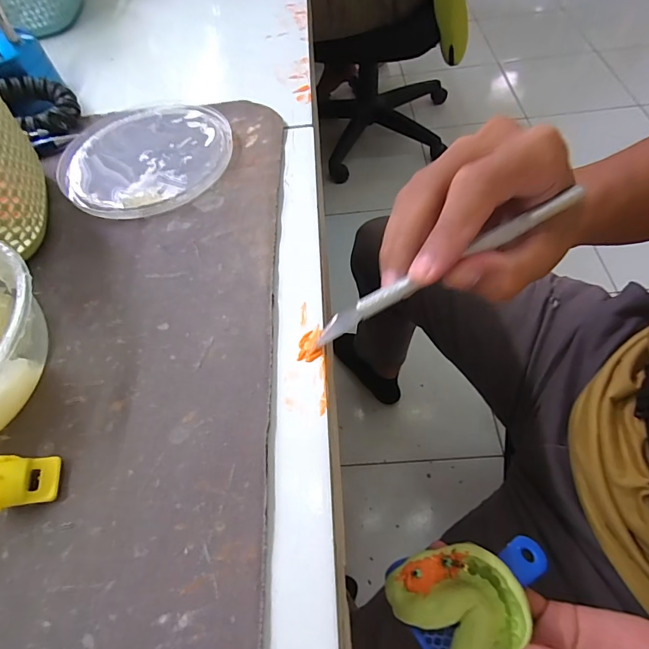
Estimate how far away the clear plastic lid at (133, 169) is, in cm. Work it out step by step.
Edges: (56, 177), (233, 148)
Physical size parallel to the image plane ≈ 11.1 cm
Size in pixels = √((233 - 56)² + (177 - 148)²) = 179 px
Focal length ≈ 400 px
Depth = focal length · physical size / size in pixels = 400 · 11.1 / 179 = 24.8 cm
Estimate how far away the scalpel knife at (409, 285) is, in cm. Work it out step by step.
Edges: (318, 339), (580, 187)
Physical size parallel to the image plane ≈ 13.3 cm
Size in pixels = √((580 - 318)² + (339 - 187)²) = 303 px
Depth = focal length · physical size / size in pixels = 400 · 13.3 / 303 = 17.6 cm
